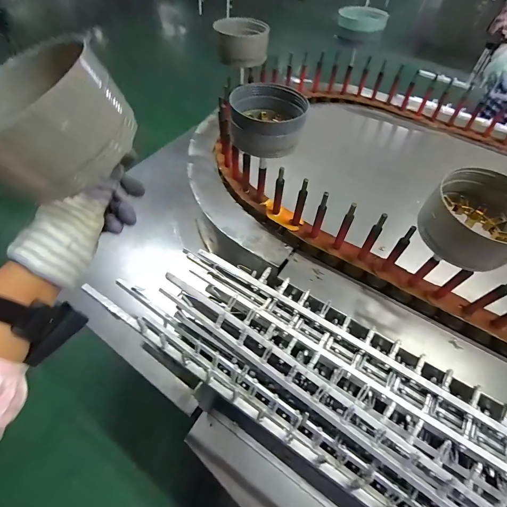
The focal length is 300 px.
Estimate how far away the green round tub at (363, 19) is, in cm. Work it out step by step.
Edge pixels: (337, 12), (389, 17)
Actual size: about 14.7 cm
Size in pixels = sqrt((389 - 337)^2 + (17 - 12)^2) = 52 px
Depth = focal length * actual size / size in pixels = 300 * 14.7 / 52 = 84.8 cm
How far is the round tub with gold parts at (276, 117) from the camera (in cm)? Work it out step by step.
Edge pixels: (229, 108), (308, 108)
Actual size: about 14.5 cm
Size in pixels = 308 - 229 = 79 px
Depth = focal length * actual size / size in pixels = 300 * 14.5 / 79 = 55.1 cm
